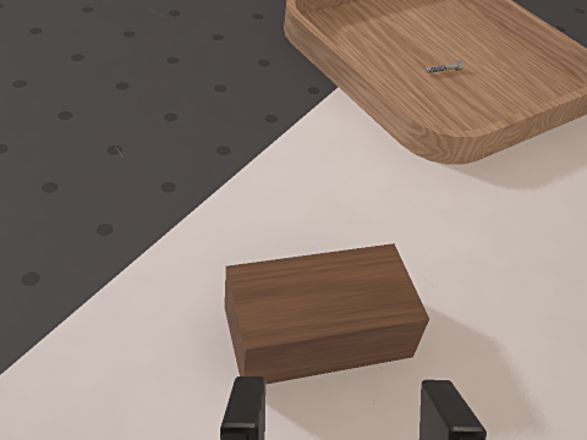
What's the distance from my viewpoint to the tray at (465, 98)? 0.554 m
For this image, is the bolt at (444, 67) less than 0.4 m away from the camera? no
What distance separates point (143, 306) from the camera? 0.380 m
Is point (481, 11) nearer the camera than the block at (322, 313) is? no
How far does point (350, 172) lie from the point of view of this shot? 0.478 m
